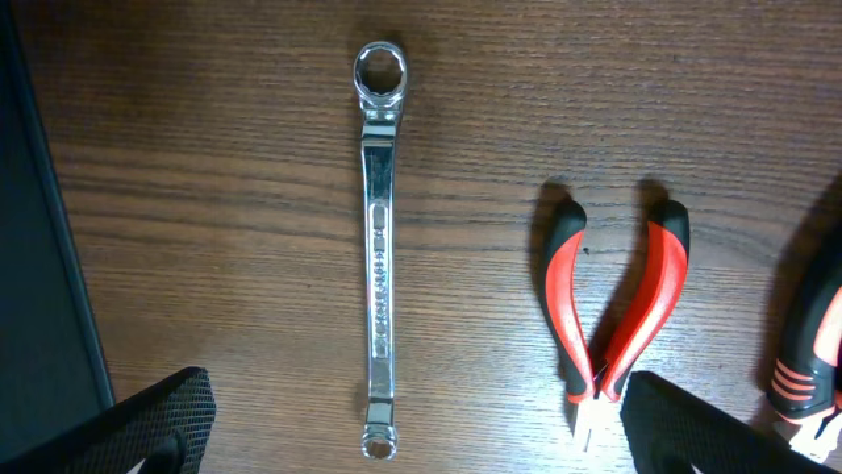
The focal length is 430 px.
To get my fingers lined up with the wrench, which way and how far do I move sideways in centimeters? Tell me briefly.
It's 1.2 cm to the left.

How far is it, along the gripper's heading, from the fingertips to the pliers seen at 662,285 in centimeters? Tell me briefly.
6.0 cm along the approach axis.

If the hand keeps moving straight where it points, how far until the fingertips are level with the wrench in centimeters? Tell me briefly.
Around 7.4 cm to go.

In the gripper's camera frame: up or down to point at the wrench? Tell me briefly.
It has to go up to point at the wrench.

Quick one: lateral offset from the jaws to the pliers seen at 662,285 in centimeters? Tell me briefly.
About 8.7 cm to the right, I think.

